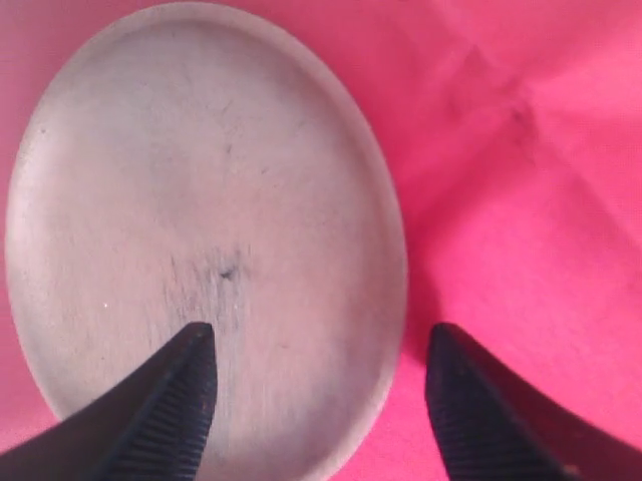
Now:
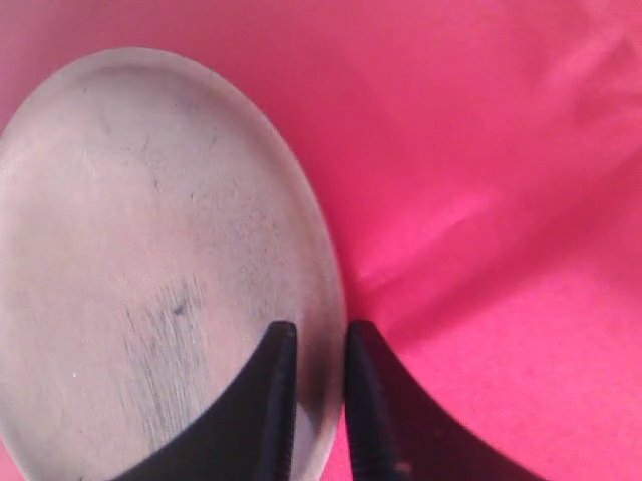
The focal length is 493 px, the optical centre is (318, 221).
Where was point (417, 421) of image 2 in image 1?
on the gripper
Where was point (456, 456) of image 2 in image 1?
on the gripper
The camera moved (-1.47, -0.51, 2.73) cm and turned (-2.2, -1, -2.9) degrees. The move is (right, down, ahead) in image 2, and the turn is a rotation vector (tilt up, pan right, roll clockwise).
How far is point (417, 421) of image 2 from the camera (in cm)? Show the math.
Same point in image 1: it moves with the camera, so can't triangulate
Estimated depth ≈ 7.6 cm
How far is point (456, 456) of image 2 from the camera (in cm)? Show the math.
Same point in image 1: it moves with the camera, so can't triangulate
Estimated depth ≈ 6.6 cm
